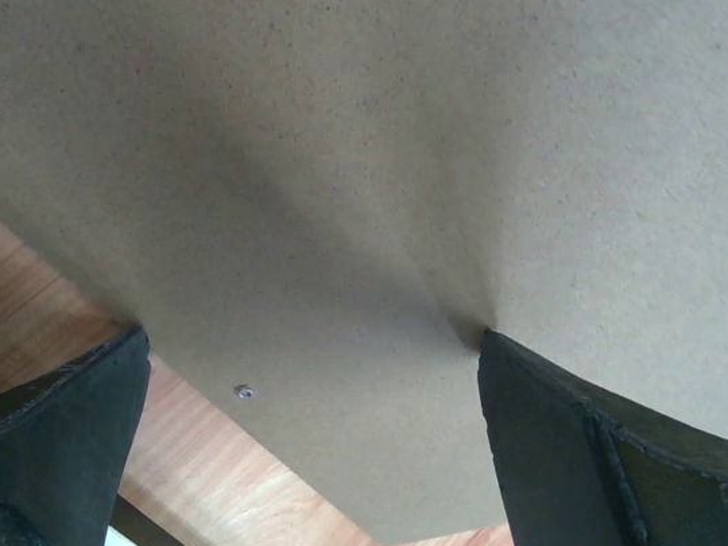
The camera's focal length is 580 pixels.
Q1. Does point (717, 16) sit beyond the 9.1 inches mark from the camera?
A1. No.

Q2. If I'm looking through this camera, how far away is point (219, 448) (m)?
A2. 0.174 metres.

